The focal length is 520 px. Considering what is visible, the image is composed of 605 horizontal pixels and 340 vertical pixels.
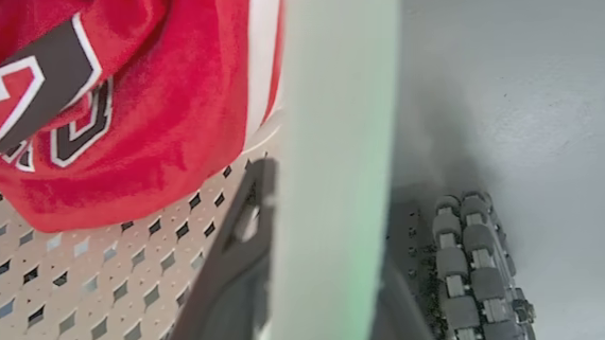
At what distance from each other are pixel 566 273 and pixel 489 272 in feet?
0.636

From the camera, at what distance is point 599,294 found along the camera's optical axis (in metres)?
0.484

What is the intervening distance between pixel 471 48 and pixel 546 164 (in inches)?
4.66

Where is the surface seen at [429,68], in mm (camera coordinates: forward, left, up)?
(417, -100, 82)

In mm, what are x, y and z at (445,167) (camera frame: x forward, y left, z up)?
(454, -121, 3)

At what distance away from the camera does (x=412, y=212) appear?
45.3cm

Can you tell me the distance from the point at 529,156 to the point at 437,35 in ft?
0.419

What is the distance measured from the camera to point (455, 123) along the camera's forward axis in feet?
1.427

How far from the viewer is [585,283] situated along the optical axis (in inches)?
18.96

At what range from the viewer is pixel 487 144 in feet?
1.436

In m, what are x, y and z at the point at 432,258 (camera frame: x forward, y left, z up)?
(0.388, -0.094, -0.064)

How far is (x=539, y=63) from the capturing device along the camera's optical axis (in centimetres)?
40.0

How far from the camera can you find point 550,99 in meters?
0.411

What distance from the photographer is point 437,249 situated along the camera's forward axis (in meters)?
0.366

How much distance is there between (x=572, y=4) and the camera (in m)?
0.378
